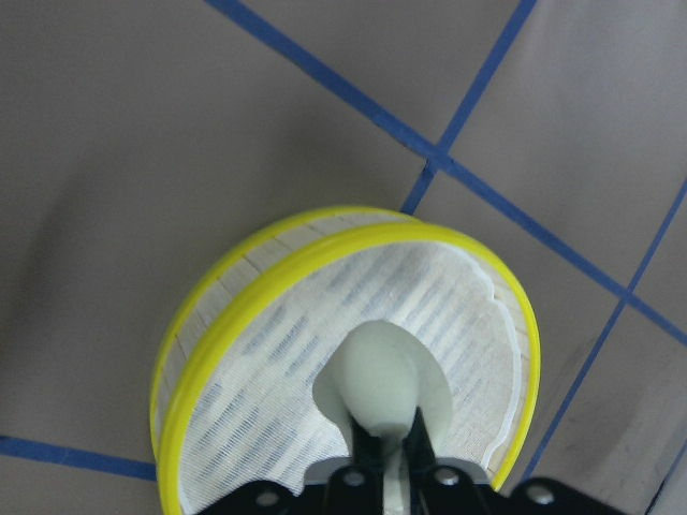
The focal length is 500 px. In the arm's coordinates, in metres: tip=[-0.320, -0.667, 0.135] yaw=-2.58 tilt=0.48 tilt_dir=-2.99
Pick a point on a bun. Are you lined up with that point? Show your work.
Bun: pixel (378, 373)
Spot straight below the gripper: (277, 316)
Error right in the image ~ -0.002 m
Error up in the image ~ 0.023 m (measured in the arm's xy plane; from this camera angle, the point appears below the landing spot)
Image right, in the arm's axes = (cos(yaw), sin(yaw)) = (cos(-2.58), sin(-2.58)) = (-0.846, -0.533)
Image up, in the arm's axes = (-sin(yaw), cos(yaw)) = (0.533, -0.846)
Move = error right * image right + error up * image up = -0.002 * (-0.846, -0.533) + 0.023 * (0.533, -0.846) = (0.014, -0.018) m
Target = tip + move = (-0.320, -0.667) + (0.014, -0.018) = (-0.306, -0.685) m
Length of the move = sqrt(0.014**2 + (-0.018)**2) = 0.023 m
Lined up (within 0.02 m)? 0.023 >= 0.02, so no
